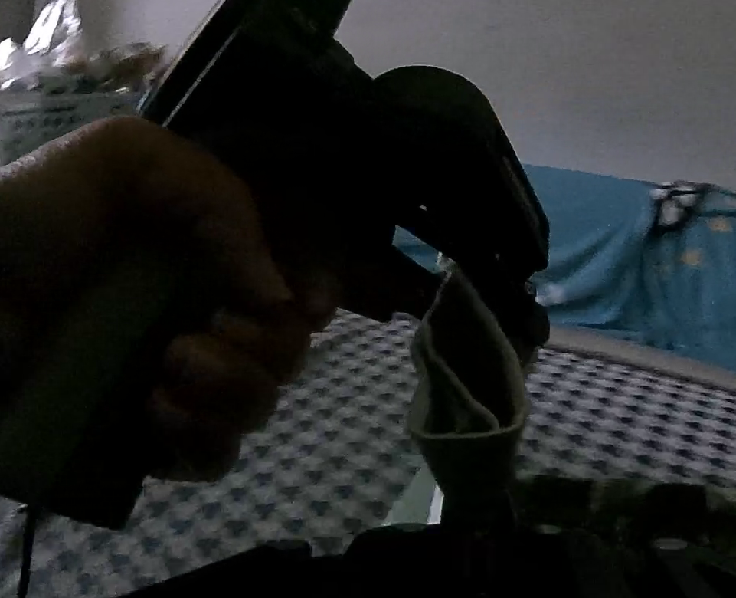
I'd like the distance from the camera to the spot at pixel (286,348). Report lengths in metres.
approximately 0.140 m
I'd like the distance from the camera to the spot at pixel (599,579). Report lengths in metres.
approximately 0.070 m
I'd like the distance from the camera to the spot at pixel (595,367). Report lengths in metres.
approximately 0.471 m
I'd like the distance from the camera to the spot at pixel (73,578). Report lengths in metres.
approximately 0.234 m
I'd like the distance from the camera to the spot at pixel (734,288). Report lengths in metres.
approximately 0.445 m
I'd like the distance from the camera to the spot at pixel (197,490). Report lengths in metres.
approximately 0.315 m
What's the camera depth reading for the spot at pixel (613,176) in metres?
approximately 0.547 m
Using depth, how far is the spot at pixel (73,578) from the spot at pixel (599,579) in metres?
approximately 0.264 m
